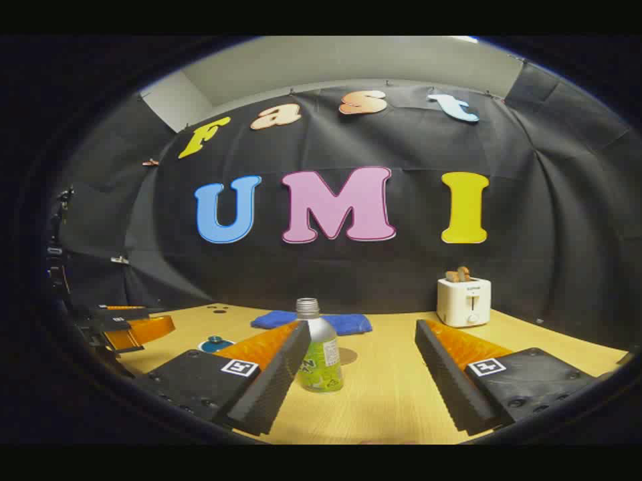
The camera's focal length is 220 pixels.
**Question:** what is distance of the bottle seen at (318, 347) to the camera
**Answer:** 23.7 centimetres

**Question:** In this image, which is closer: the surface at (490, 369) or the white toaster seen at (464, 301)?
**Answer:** The surface at (490, 369)

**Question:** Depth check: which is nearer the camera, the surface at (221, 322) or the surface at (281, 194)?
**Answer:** The surface at (221, 322)

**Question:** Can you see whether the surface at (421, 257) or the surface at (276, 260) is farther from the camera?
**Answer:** The surface at (276, 260)

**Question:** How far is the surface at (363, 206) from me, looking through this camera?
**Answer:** 69.2 centimetres

